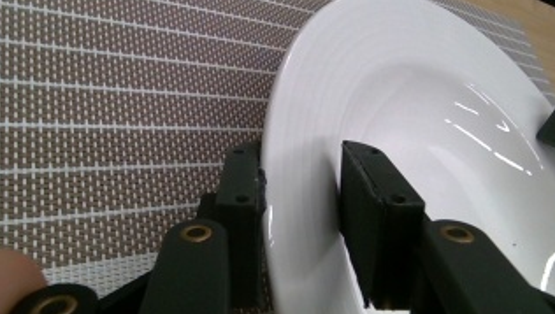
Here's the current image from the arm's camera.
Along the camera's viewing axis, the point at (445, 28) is 178 millimetres out.
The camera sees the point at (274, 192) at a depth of 89 millimetres.
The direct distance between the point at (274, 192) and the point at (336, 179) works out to 22 millimetres.
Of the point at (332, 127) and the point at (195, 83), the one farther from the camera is the point at (195, 83).
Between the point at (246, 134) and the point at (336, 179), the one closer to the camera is the point at (336, 179).
